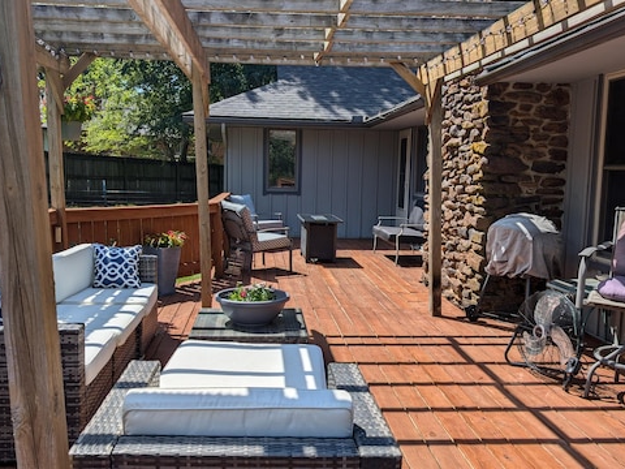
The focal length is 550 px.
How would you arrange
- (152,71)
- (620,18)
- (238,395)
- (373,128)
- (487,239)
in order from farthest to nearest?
(152,71), (373,128), (487,239), (620,18), (238,395)

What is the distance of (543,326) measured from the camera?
392 cm

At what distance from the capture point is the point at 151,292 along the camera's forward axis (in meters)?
4.27

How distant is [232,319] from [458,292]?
10.5 ft

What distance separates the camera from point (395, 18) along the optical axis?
4056 millimetres

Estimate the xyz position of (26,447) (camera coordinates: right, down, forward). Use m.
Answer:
(-0.83, 0.62, 1.58)

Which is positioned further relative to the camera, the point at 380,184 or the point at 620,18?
the point at 380,184

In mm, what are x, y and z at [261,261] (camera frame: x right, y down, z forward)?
(-776, 402, 8332)

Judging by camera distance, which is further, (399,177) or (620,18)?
(399,177)

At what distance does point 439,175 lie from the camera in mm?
5372

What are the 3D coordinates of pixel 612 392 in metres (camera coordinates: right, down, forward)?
(1.95, 1.03, 3.67)

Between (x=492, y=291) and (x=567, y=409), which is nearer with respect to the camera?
(x=567, y=409)

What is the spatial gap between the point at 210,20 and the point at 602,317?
4.04 m

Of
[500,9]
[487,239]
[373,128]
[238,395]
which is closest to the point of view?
[238,395]

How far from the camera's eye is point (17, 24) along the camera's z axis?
4.61 feet

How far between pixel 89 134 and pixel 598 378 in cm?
1851

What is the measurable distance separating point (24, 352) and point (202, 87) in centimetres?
377

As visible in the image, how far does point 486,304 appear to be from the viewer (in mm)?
5563

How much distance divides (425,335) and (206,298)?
1.95m

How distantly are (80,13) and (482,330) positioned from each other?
13.9 feet

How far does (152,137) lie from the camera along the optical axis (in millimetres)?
17865

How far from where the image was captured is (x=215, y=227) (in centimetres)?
705

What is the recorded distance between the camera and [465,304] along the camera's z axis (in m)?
5.75
